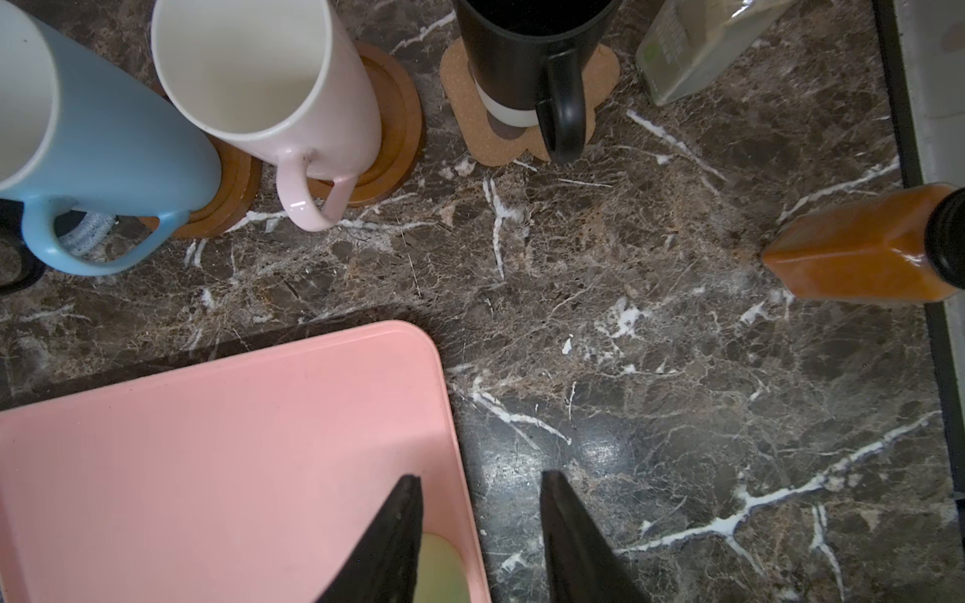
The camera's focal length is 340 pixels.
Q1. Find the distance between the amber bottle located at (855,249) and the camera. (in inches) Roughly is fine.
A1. 7 inches.

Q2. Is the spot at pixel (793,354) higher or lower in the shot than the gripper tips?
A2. The spot at pixel (793,354) is higher in the shot.

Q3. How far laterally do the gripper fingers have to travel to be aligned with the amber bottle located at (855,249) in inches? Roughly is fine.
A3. 8 inches right.

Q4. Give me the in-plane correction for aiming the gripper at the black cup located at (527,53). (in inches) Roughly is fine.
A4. 1 inch right; 4 inches up.

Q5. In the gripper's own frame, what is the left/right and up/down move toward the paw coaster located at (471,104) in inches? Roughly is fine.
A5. 0 inches left; 4 inches up.

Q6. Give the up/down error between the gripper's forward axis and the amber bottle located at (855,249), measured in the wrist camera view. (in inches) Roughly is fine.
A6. 1 inch up.

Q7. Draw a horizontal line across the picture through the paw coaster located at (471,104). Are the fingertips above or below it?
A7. The fingertips appear below the paw coaster located at (471,104) in the picture.

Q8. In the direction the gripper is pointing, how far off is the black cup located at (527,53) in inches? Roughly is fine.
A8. 5 inches.

